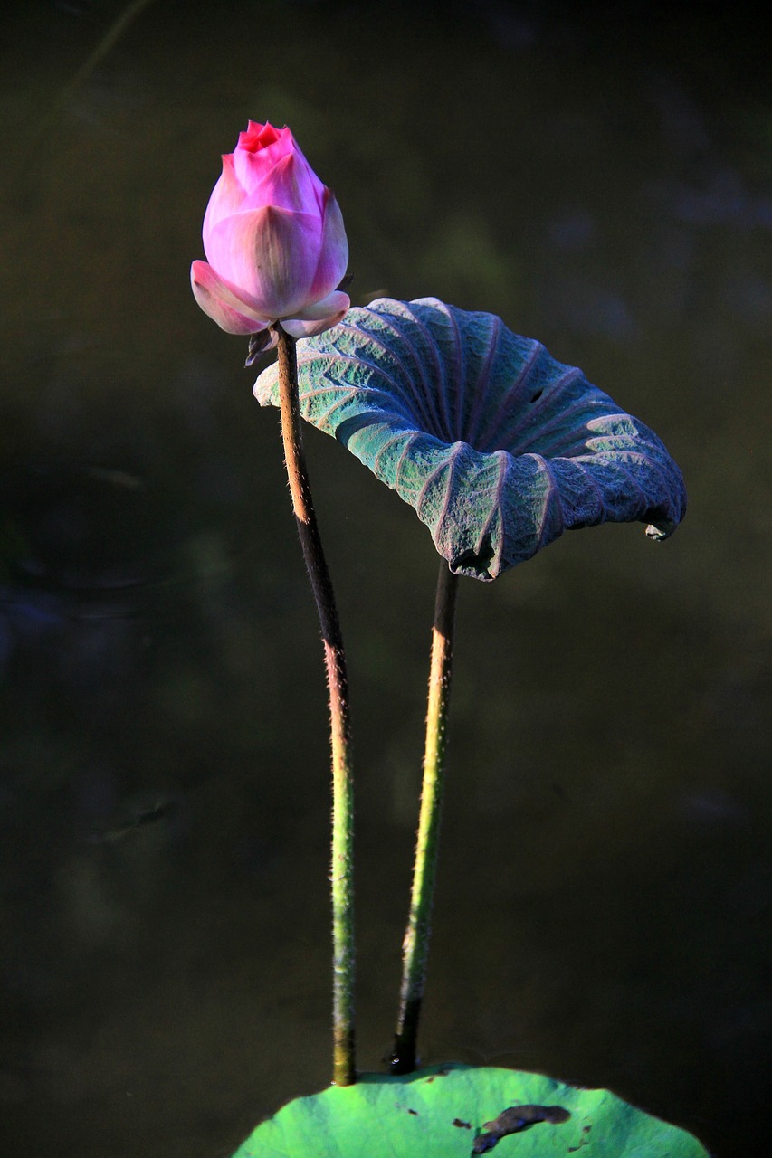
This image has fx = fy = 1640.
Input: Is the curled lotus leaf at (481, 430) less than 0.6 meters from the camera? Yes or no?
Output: no
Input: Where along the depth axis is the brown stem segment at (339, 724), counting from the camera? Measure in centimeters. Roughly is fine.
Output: 89 centimeters
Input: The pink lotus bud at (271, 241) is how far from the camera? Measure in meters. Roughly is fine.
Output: 0.76 meters
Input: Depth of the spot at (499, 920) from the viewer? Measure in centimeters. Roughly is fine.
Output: 120 centimeters
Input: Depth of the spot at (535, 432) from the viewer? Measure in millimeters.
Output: 940 millimeters
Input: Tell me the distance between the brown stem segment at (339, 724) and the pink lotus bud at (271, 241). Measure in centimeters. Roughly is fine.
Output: 27 centimeters
